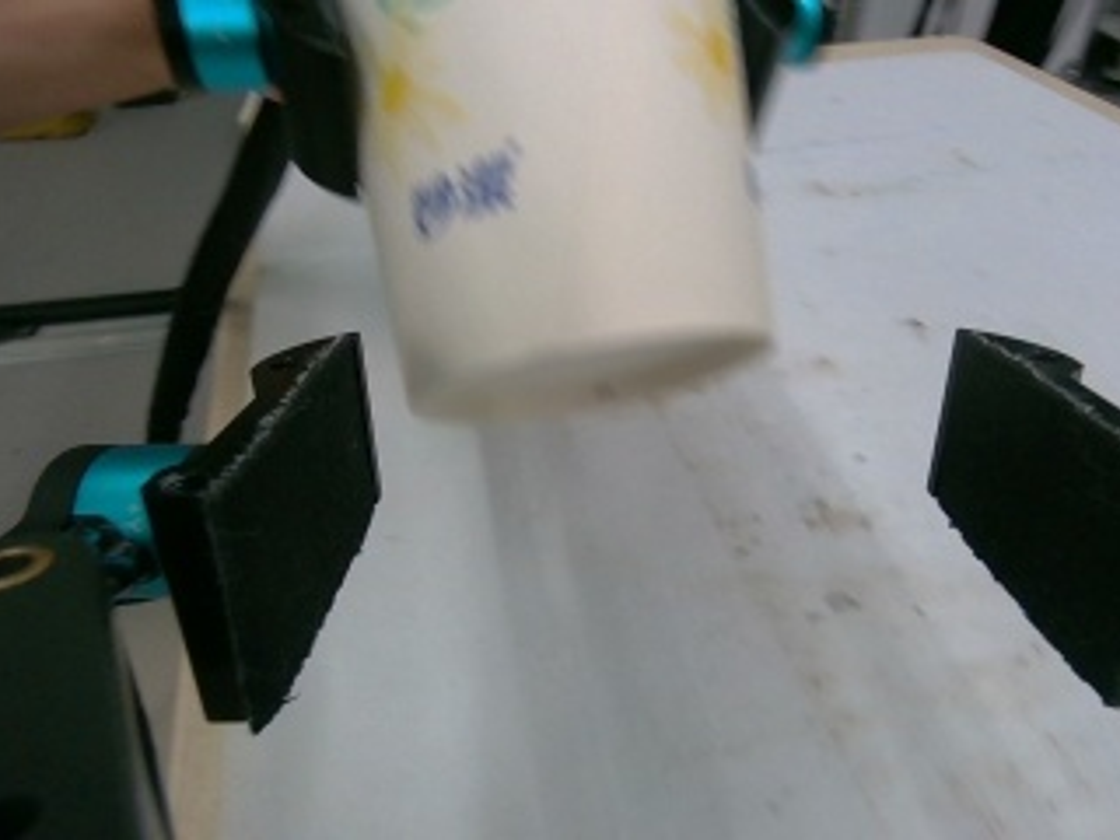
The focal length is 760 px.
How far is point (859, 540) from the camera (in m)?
0.227
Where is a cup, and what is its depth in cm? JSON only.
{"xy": [572, 211], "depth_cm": 8.9}
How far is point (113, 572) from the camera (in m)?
0.072
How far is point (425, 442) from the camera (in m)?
0.256
